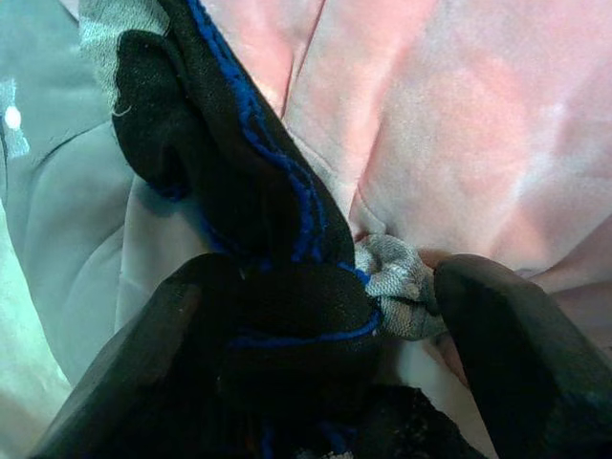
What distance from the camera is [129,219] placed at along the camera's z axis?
0.136 metres

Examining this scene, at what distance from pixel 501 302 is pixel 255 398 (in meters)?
0.060

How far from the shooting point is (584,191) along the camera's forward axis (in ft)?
0.306

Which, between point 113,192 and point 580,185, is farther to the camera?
point 113,192

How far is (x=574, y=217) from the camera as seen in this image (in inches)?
3.77

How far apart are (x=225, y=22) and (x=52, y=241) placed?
0.105 metres

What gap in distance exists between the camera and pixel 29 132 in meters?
0.141

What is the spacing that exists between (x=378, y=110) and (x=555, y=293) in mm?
68

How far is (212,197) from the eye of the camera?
0.106 metres

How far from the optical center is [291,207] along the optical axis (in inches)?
3.60

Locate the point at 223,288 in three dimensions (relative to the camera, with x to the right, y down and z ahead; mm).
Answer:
(-19, 13, 85)

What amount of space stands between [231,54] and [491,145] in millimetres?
69

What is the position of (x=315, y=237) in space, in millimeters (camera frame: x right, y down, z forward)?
(1, 2, 92)

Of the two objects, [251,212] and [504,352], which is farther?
[251,212]

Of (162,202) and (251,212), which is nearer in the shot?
(251,212)

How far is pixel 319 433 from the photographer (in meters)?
0.092

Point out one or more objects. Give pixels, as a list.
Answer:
- black-and-blue garment (238, 182)

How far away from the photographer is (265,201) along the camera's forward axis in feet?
0.304
